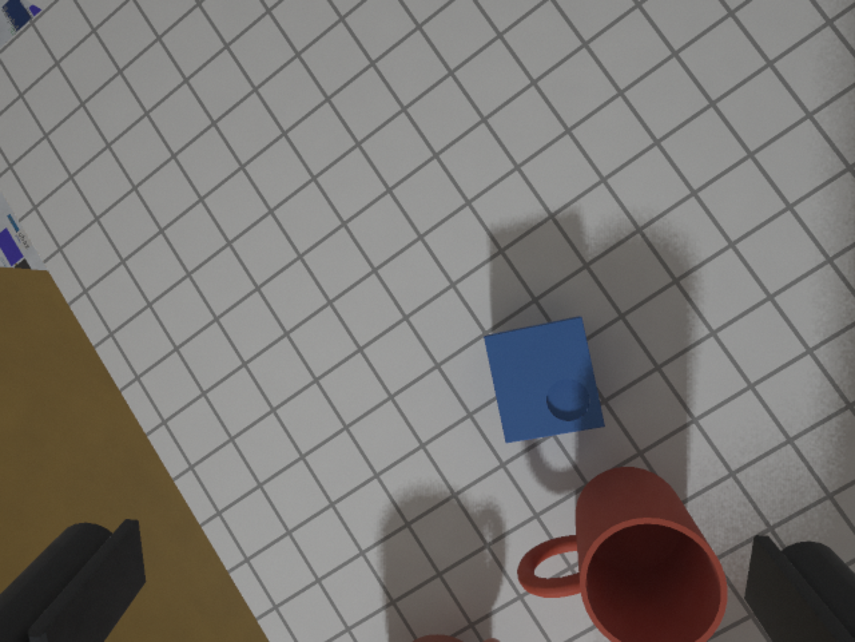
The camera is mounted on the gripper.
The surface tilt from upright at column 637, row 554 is 90 deg.
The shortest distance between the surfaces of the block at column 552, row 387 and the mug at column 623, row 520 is 1.4 inches.
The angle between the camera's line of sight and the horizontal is 78 deg.
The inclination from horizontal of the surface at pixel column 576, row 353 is 0 deg.
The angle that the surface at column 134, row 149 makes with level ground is 0 deg.
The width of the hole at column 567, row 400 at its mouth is 1.0 inches.
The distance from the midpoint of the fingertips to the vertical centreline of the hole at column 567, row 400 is 1.1 inches.
